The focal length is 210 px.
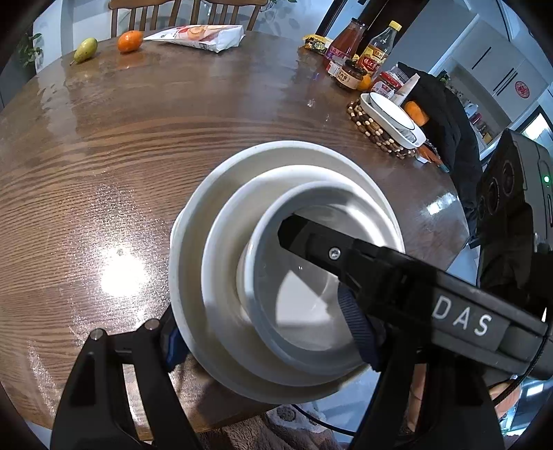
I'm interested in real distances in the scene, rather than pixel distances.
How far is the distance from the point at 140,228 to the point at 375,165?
325mm

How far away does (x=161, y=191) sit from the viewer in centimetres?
16.6

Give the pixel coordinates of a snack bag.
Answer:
(203, 35)

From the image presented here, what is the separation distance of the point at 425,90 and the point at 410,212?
0.459 m

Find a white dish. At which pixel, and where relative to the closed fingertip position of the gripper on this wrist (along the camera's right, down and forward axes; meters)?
(390,117), offset (0.201, -0.228, 0.172)

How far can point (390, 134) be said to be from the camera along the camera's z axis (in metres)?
0.310

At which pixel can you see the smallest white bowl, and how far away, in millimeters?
[301,304], 113 millimeters

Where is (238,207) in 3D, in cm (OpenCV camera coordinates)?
(-1.7, -0.8, 9.1)

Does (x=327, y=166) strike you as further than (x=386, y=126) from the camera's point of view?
No

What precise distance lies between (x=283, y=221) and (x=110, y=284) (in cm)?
13.8

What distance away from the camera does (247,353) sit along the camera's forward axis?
7.9cm

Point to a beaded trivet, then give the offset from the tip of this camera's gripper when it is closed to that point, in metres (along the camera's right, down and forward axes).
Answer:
[373, 128], offset (0.169, -0.207, 0.188)

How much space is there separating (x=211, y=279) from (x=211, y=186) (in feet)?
0.127

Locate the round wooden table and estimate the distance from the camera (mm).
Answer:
(145, 145), 179 mm

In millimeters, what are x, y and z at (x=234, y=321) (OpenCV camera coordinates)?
(-19, 41, 85)

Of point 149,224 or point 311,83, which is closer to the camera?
point 149,224

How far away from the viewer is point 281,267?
0.116 meters

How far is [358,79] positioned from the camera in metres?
0.379

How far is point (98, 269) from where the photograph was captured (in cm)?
11.8

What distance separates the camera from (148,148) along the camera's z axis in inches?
7.03

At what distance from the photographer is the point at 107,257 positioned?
12.6cm

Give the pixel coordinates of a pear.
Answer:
[84, 50]
